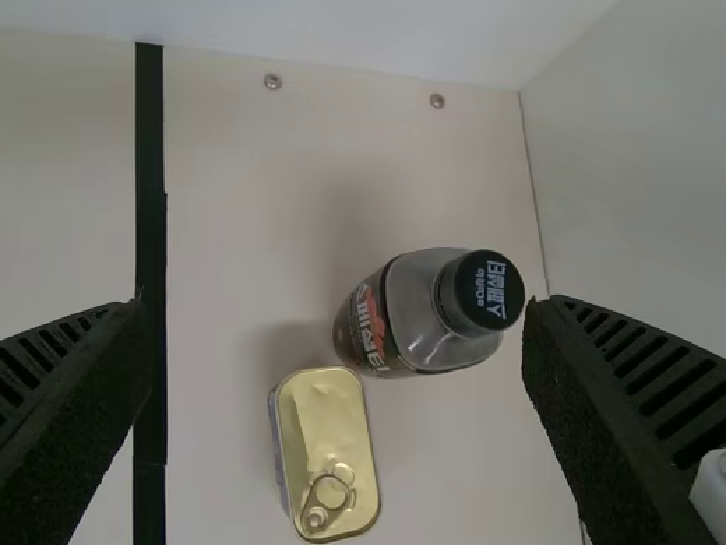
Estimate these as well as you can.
Input: Need depth of the spot at pixel (x=599, y=459) from the camera.
A. 4 centimeters B. 8 centimeters
Output: B
Input: The spot at pixel (x=406, y=361) vs the spot at pixel (x=0, y=410), which is nearer the lens?
A. the spot at pixel (x=406, y=361) B. the spot at pixel (x=0, y=410)
Output: B
Input: For this photo, is the spot at pixel (x=592, y=147) or the bottle cap at (x=487, y=289) closer to the camera?
A. the spot at pixel (x=592, y=147) B. the bottle cap at (x=487, y=289)
Output: B
